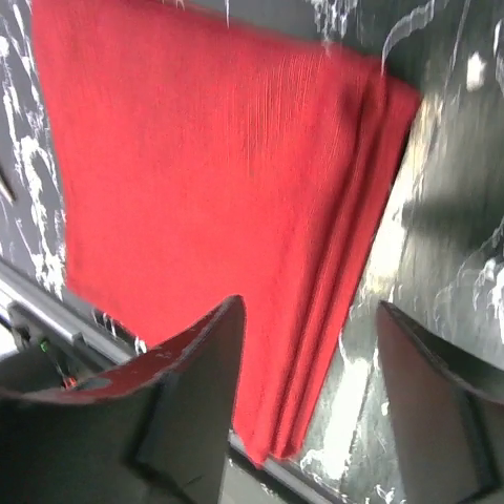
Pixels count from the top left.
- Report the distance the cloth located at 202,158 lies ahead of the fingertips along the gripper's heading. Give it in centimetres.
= 10.8
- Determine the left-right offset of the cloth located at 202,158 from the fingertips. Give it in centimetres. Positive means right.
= -5.8
